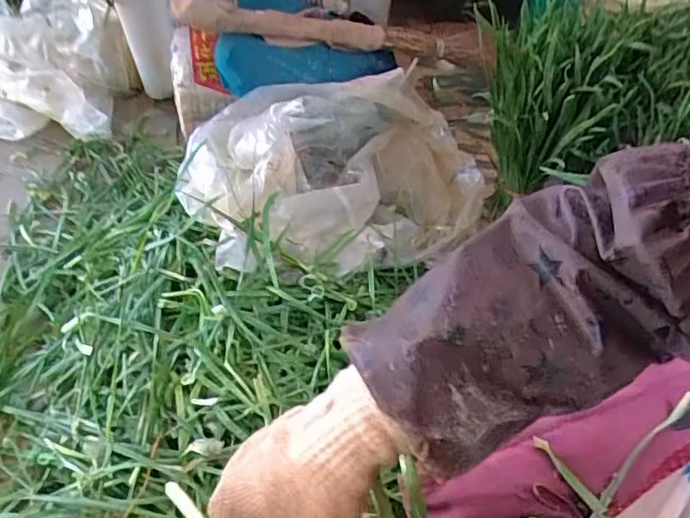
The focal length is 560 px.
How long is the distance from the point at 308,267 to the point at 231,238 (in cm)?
11.4

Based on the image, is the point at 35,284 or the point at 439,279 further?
the point at 35,284

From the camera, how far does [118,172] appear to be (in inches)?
43.48

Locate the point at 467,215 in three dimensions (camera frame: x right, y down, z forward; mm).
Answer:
(218, -78, 1001)

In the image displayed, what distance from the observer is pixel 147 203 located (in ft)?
3.41

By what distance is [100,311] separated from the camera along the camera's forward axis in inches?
31.62

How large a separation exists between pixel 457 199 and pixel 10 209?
2.695 ft

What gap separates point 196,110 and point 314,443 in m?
0.89

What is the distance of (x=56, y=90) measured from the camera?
109.1 centimetres

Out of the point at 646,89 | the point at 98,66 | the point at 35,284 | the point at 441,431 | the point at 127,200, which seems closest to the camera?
the point at 441,431

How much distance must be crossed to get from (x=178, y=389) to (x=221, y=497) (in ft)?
1.35

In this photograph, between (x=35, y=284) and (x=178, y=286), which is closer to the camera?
(x=178, y=286)

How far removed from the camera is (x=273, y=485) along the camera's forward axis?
0.909 feet

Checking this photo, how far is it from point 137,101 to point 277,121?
0.49 m

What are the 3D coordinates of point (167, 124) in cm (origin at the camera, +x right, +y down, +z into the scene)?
(-38.2, -28.9, 121.0)

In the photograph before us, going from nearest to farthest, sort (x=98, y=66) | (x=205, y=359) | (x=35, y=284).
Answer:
(x=205, y=359) < (x=35, y=284) < (x=98, y=66)

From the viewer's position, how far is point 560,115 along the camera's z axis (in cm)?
79.0

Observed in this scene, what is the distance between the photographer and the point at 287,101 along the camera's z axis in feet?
3.10

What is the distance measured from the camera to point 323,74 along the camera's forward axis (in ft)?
3.34

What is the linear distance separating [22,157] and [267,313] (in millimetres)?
716

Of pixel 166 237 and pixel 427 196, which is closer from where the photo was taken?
pixel 166 237

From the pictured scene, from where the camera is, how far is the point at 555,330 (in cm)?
28.3

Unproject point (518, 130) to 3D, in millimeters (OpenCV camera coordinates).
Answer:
(266, -197, 866)
